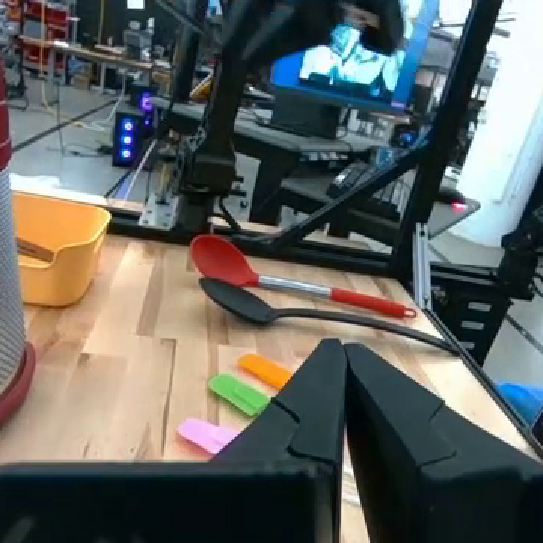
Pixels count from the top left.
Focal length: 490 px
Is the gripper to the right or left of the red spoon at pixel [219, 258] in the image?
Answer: right
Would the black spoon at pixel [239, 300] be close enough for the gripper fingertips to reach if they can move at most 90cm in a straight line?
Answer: Yep.
